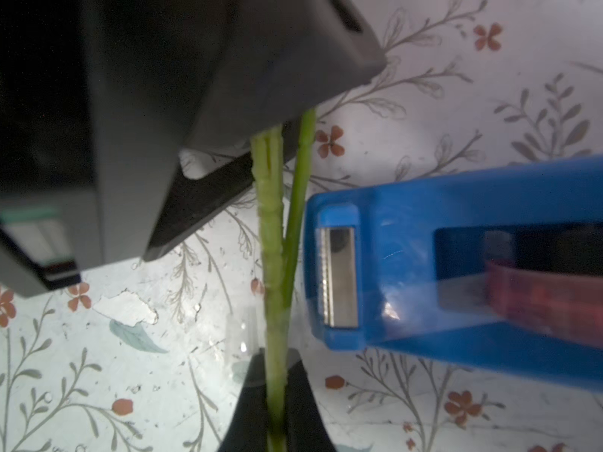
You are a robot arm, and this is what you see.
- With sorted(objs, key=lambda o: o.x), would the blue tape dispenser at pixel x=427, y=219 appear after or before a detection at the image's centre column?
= after
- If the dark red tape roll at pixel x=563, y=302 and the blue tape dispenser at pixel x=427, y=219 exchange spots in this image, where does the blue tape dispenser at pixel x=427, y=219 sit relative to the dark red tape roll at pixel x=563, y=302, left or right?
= right
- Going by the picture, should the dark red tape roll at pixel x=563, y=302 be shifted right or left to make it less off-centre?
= left
